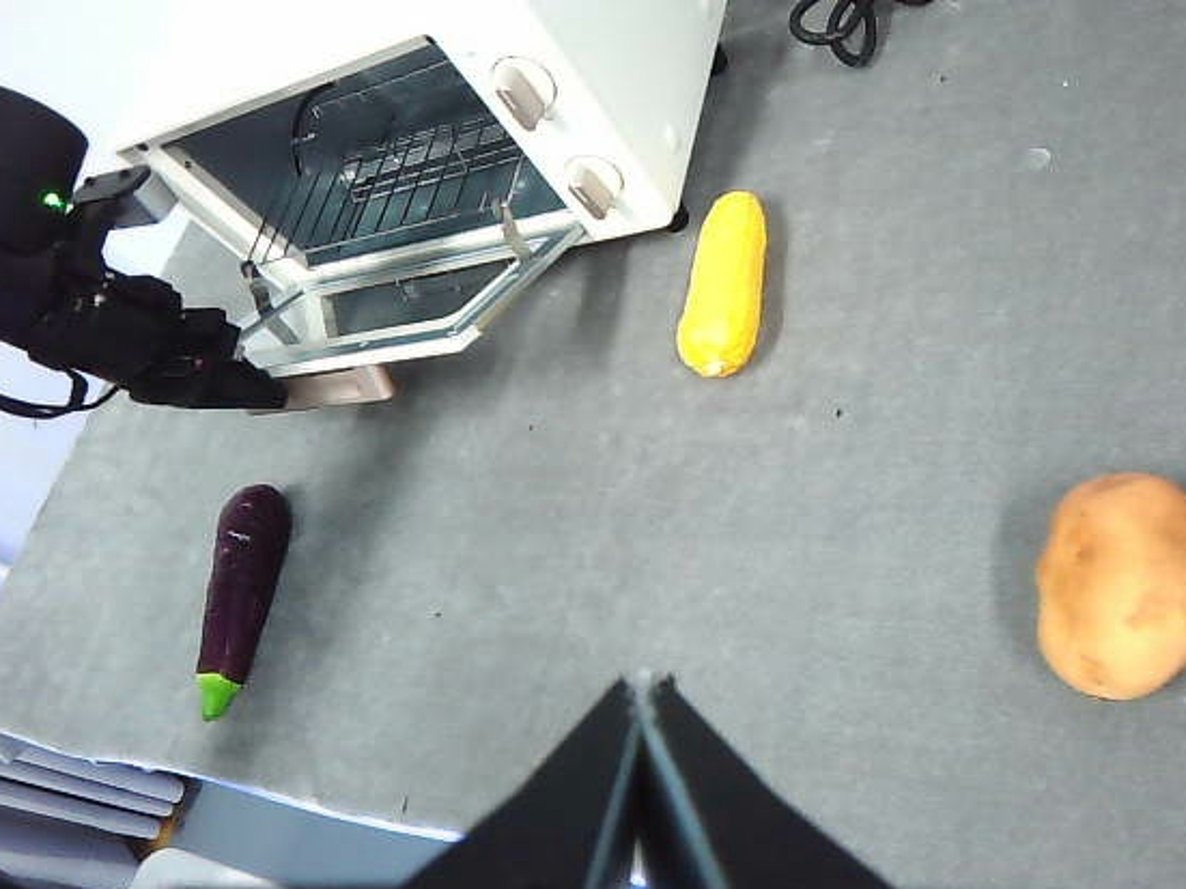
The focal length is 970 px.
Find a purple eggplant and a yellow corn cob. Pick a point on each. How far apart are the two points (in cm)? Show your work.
Purple eggplant: at (242, 577), depth: about 67.0 cm
Yellow corn cob: at (719, 283), depth: about 56.2 cm
Difference across the image: about 36.7 cm
Depth difference = 67.0 - 56.2 = 10.8 cm
Distance = sqrt(difference across the image^2 + depth difference^2) = sqrt(36.7^2 + 10.8^2) = 38.3 cm
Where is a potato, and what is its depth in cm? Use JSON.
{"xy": [1126, 584], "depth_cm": 36.4}
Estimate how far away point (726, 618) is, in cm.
50.8
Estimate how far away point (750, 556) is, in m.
0.518
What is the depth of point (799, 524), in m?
0.512
